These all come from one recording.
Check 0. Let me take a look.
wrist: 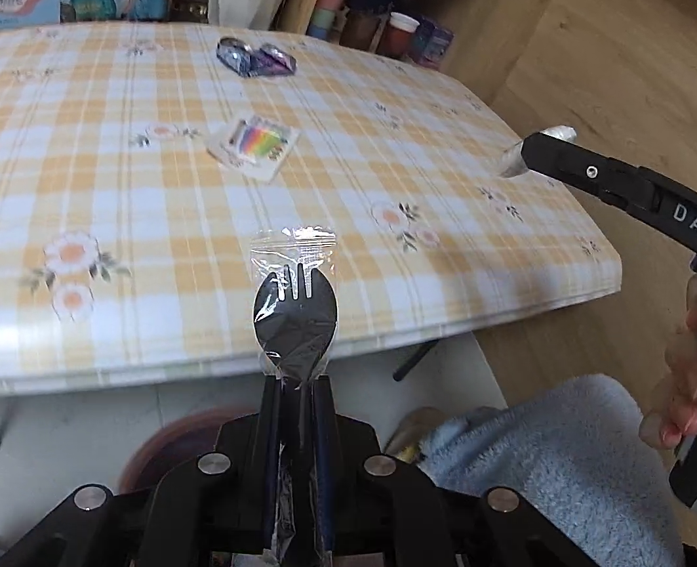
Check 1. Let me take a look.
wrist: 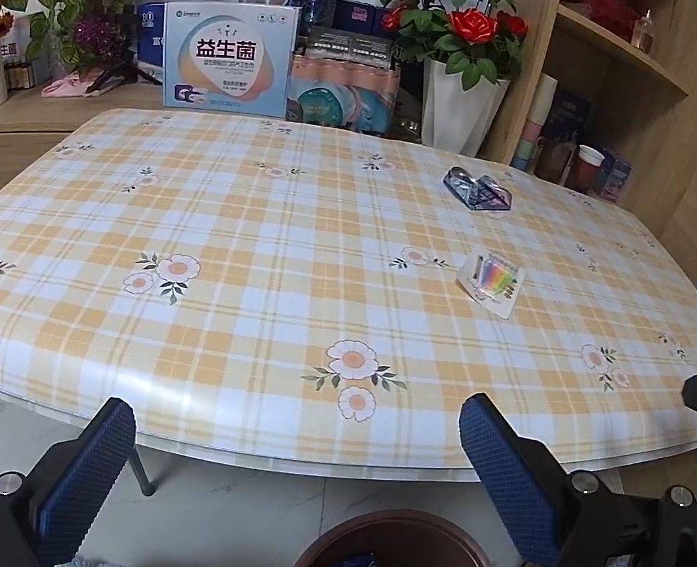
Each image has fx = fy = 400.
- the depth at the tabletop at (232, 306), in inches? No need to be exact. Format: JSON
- {"result_in": 12}
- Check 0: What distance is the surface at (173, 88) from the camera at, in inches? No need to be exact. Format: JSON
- {"result_in": 15}
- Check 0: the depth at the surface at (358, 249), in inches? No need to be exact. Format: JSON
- {"result_in": 13}
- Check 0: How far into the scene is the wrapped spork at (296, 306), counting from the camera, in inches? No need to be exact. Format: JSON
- {"result_in": 6}
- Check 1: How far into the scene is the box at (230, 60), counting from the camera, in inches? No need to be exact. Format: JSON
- {"result_in": 27}
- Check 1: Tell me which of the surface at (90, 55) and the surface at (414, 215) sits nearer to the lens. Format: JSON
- {"result": "surface at (414, 215)"}
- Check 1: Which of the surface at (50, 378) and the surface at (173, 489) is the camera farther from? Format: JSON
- {"result": "surface at (173, 489)"}
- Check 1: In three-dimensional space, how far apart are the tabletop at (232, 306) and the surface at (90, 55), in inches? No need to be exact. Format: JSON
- {"result_in": 37}
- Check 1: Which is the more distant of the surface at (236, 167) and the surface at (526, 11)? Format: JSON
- {"result": "surface at (526, 11)"}
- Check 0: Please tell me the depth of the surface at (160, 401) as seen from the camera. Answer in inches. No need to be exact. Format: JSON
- {"result_in": 25}
